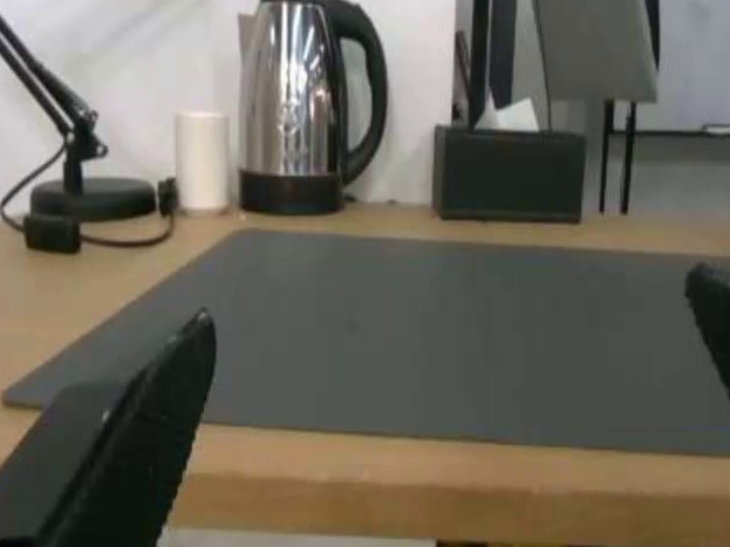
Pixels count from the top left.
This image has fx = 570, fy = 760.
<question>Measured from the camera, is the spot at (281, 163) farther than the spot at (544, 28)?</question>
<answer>no</answer>
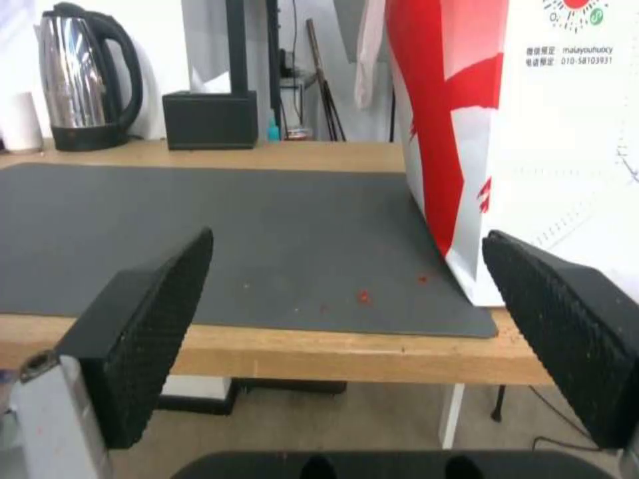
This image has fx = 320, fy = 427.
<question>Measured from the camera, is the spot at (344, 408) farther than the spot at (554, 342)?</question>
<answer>yes</answer>
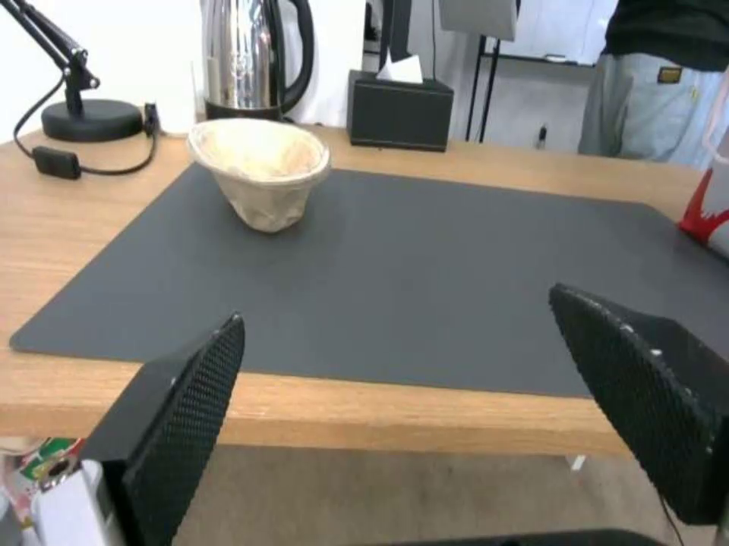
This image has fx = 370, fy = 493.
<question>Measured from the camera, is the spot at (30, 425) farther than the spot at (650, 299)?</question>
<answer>no</answer>
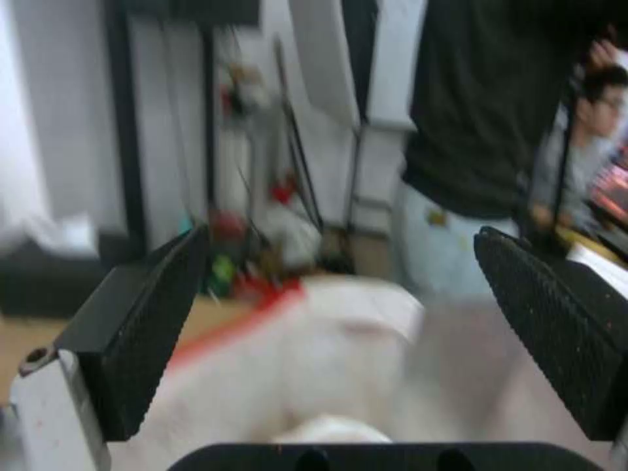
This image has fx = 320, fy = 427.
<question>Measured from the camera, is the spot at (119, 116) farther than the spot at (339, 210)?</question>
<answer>no</answer>
